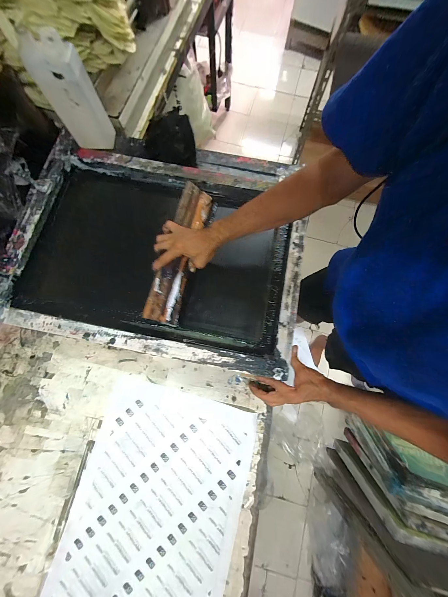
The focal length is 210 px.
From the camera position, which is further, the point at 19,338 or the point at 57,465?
the point at 19,338

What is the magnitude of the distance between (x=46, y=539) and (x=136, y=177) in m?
0.80

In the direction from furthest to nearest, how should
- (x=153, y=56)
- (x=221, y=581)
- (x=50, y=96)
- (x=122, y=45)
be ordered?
(x=153, y=56) → (x=122, y=45) → (x=50, y=96) → (x=221, y=581)

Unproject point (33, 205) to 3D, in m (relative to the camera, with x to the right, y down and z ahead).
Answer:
(-0.452, -0.221, 0.506)

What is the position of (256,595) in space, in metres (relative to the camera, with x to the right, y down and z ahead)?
(0.150, 1.356, 0.975)

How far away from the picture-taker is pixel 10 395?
0.46 meters

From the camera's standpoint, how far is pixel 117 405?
1.526 ft

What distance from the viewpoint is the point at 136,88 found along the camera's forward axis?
66.9 centimetres

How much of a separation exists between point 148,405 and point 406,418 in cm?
47.6

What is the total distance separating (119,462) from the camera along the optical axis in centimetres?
44.1

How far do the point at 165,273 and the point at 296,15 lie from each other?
2.12 meters

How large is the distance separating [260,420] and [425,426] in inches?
10.85

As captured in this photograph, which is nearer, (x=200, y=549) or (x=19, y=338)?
(x=200, y=549)

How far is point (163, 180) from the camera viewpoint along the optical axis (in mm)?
555

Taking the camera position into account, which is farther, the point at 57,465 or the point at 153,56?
the point at 153,56

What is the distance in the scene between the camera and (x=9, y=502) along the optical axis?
0.42 meters

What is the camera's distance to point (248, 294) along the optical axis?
1.730 ft

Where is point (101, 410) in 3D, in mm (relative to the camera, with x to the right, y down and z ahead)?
(-265, 243, 463)

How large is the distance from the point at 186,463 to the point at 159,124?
757 mm

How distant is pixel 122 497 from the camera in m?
0.43

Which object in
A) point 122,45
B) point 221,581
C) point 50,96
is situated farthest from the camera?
point 122,45

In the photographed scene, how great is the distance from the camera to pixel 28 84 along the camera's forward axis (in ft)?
1.86

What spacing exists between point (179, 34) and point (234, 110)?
979 millimetres
